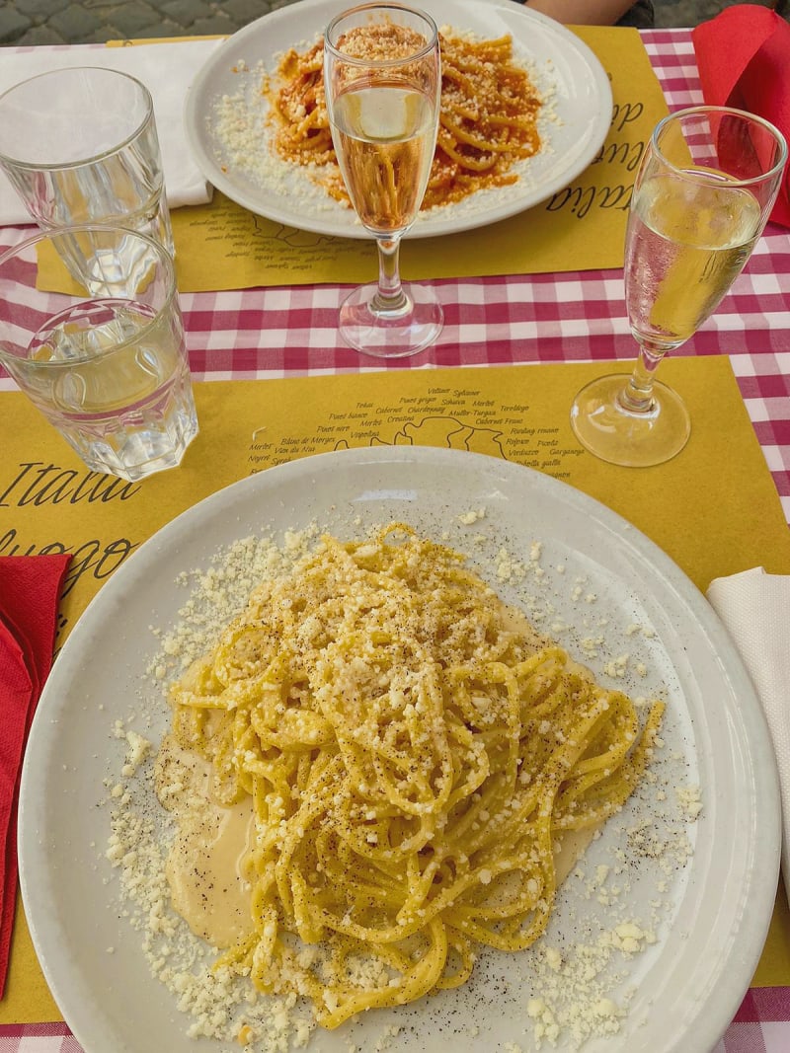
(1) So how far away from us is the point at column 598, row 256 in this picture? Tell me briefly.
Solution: Maybe 27.4 inches.
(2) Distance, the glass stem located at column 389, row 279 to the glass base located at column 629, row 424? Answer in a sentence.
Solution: It comes to 5.7 inches.
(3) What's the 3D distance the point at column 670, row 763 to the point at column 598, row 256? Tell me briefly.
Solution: Around 11.8 inches, point to point.
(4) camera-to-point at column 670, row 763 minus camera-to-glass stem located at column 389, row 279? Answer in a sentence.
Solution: My estimate is -6.2 inches.
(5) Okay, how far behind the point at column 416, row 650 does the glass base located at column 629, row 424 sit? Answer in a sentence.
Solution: I'd say 4.5 inches.
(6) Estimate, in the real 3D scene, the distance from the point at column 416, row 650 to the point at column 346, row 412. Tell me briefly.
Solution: 6.6 inches or so.
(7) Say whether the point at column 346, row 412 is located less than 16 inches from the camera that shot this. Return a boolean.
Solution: false
